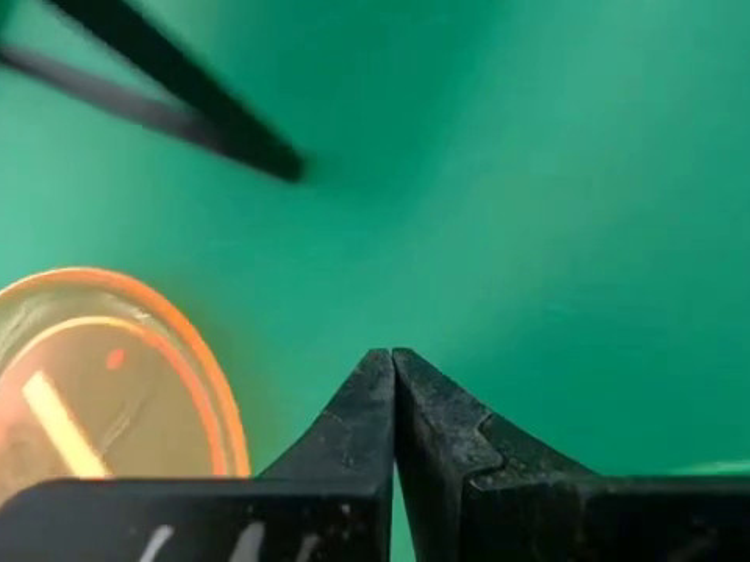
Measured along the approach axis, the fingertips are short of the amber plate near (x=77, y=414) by 7.5 cm.
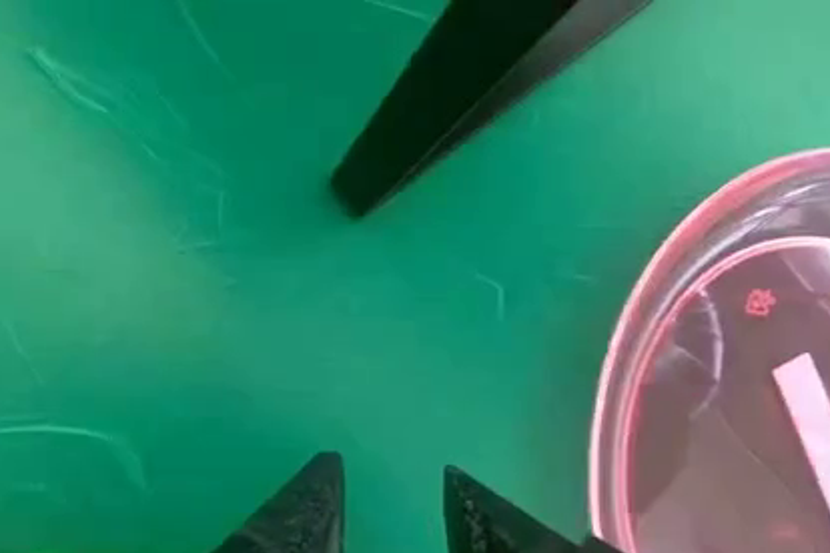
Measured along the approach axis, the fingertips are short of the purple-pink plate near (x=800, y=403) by 4.5 cm.
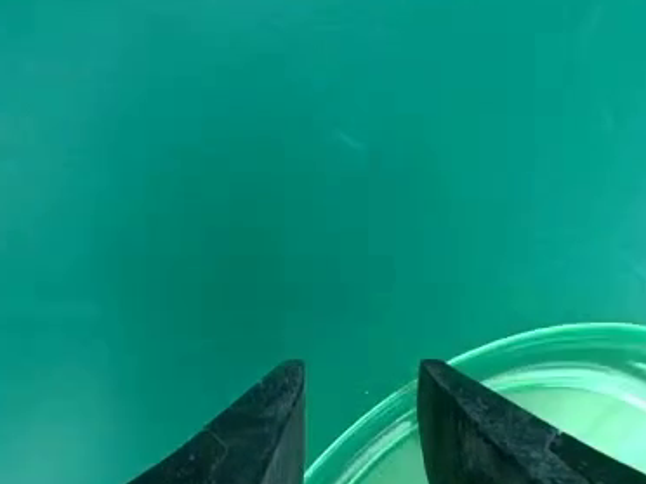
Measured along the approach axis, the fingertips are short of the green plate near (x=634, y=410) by 3.0 cm.
